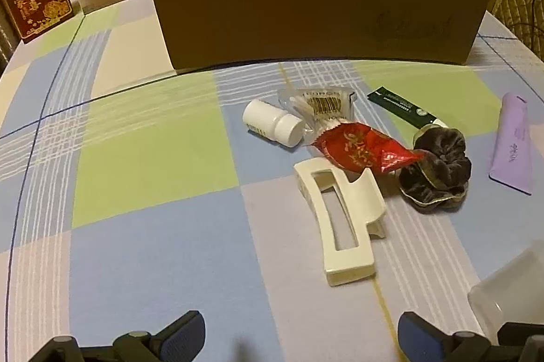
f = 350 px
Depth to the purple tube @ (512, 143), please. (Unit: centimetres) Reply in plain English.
The purple tube @ (512, 143) sits 26.5 cm from the camera.

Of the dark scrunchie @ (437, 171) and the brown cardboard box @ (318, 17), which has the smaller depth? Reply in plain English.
Comparing the dark scrunchie @ (437, 171) with the brown cardboard box @ (318, 17), the nearer to the camera is the dark scrunchie.

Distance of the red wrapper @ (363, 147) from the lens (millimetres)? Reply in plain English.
The red wrapper @ (363, 147) is at a depth of 213 mm.

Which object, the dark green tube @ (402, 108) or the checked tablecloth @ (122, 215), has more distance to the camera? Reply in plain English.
Between the dark green tube @ (402, 108) and the checked tablecloth @ (122, 215), the greater distance from the camera belongs to the dark green tube.

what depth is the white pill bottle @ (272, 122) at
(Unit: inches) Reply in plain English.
The camera is separated from the white pill bottle @ (272, 122) by 10.3 in.

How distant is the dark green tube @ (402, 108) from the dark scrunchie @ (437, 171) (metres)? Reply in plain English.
A straight line from the dark scrunchie @ (437, 171) to the dark green tube @ (402, 108) would be 0.090 m long.

